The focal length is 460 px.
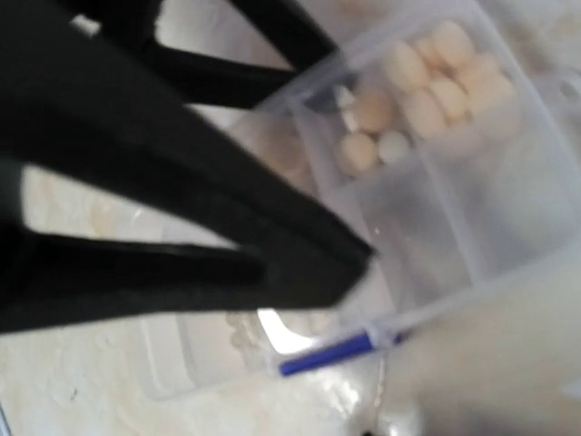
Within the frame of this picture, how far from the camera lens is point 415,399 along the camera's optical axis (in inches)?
4.23

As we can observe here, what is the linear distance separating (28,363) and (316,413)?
16.5cm

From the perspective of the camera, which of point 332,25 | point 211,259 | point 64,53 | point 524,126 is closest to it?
point 64,53

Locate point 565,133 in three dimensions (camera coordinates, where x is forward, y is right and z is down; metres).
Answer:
(0.097, 0.065, -0.020)

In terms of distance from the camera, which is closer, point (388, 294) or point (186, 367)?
point (388, 294)

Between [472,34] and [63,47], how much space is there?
0.317 feet

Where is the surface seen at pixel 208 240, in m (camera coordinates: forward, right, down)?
(0.153, -0.026, 0.007)

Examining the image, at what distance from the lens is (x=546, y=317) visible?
94mm

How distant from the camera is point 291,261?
7.1 cm

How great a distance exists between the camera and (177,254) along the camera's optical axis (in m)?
0.080

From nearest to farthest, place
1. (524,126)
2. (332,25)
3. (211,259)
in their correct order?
(211,259) < (524,126) < (332,25)

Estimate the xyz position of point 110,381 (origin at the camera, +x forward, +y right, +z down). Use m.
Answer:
(0.171, -0.070, 0.065)

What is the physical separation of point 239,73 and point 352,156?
40mm

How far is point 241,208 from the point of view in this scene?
6.1cm

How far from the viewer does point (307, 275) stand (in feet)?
0.243

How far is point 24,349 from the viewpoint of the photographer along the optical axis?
0.215m

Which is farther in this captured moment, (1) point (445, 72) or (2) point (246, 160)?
(1) point (445, 72)

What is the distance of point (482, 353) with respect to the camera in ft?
0.330

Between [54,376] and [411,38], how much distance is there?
20.1cm

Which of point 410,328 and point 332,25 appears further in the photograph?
point 332,25

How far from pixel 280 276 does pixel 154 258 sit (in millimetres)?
22

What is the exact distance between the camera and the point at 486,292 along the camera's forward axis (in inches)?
4.02

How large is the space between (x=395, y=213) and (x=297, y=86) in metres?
0.042
